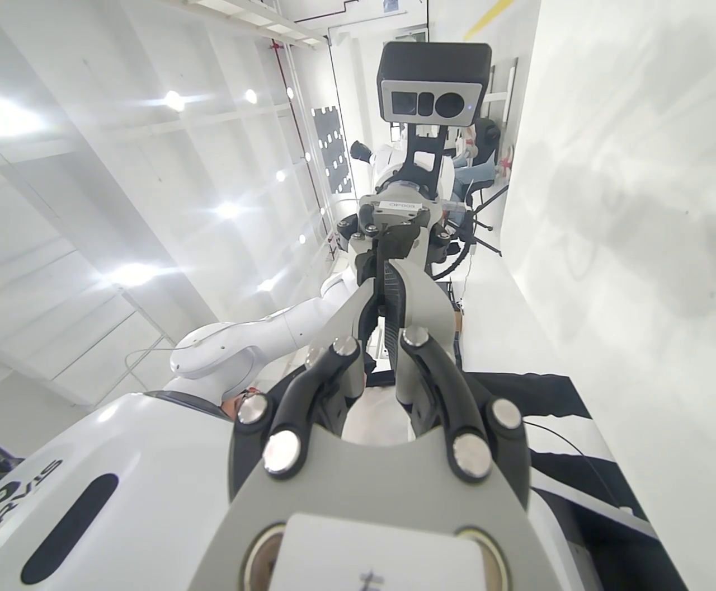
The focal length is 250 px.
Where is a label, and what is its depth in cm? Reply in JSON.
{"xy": [324, 553], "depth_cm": 4.5}
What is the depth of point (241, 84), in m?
4.572
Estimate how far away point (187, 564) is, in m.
0.231
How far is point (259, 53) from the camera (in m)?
5.008
